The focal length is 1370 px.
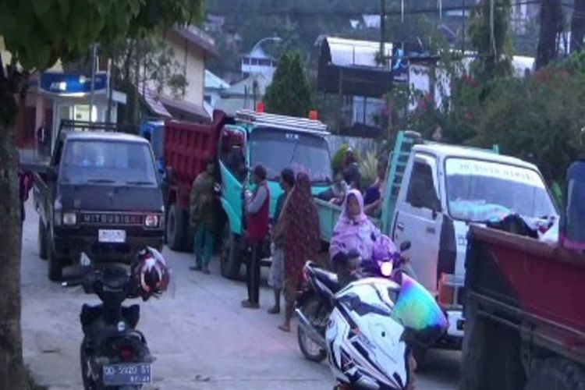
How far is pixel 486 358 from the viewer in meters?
9.39

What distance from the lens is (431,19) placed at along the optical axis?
44250 millimetres

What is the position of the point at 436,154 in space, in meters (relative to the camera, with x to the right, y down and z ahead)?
(1.46, -0.41, 13.88)

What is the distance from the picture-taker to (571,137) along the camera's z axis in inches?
796

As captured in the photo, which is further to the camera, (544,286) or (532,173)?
(532,173)

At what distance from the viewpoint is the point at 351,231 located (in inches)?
547

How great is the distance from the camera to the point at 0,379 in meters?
9.66

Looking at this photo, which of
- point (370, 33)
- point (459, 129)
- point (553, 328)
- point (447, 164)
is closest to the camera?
point (553, 328)

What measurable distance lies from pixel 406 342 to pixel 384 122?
25.4 m

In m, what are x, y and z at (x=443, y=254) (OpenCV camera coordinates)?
(1.43, 0.57, 12.98)

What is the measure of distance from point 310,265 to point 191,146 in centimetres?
1282

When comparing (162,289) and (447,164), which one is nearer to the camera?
(162,289)

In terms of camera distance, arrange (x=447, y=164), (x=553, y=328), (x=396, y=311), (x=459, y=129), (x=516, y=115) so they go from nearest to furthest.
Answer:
(x=396, y=311) < (x=553, y=328) < (x=447, y=164) < (x=516, y=115) < (x=459, y=129)

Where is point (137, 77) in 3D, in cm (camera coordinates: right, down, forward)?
(-476, -361, 4216)

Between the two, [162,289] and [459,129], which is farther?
[459,129]

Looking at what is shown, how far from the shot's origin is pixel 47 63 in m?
6.72

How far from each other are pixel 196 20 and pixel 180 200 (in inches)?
537

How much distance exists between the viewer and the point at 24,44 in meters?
6.52

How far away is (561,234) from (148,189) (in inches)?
439

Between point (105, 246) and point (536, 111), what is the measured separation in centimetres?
715

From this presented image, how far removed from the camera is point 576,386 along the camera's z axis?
7.80 m

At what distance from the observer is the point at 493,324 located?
931 centimetres

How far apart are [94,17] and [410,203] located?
7.64 meters
